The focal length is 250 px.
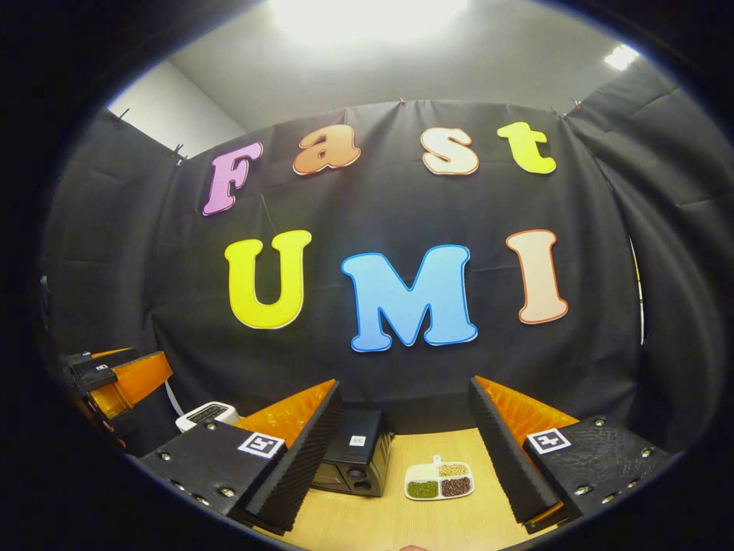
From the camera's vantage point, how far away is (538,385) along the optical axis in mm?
517

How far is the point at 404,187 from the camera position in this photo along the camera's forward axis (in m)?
0.648

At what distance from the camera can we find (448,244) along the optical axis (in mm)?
612

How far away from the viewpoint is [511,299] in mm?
564

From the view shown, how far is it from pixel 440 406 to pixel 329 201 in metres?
0.738

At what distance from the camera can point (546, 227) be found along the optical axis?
0.557 metres

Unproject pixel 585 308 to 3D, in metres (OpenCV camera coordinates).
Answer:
(0.634, 0.107, 0.500)

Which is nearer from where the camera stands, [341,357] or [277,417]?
[277,417]

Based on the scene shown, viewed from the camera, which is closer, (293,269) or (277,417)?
(277,417)

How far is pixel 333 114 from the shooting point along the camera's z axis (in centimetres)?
73.7

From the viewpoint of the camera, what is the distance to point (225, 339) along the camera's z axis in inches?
26.86

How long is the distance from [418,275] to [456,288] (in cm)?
10.5

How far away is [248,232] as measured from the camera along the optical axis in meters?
0.706

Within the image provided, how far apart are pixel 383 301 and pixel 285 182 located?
1.730 feet

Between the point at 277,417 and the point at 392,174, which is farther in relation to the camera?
the point at 392,174

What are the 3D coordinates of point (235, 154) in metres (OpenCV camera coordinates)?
(-0.536, -0.527, 0.746)

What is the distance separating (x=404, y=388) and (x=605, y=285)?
2.299 ft

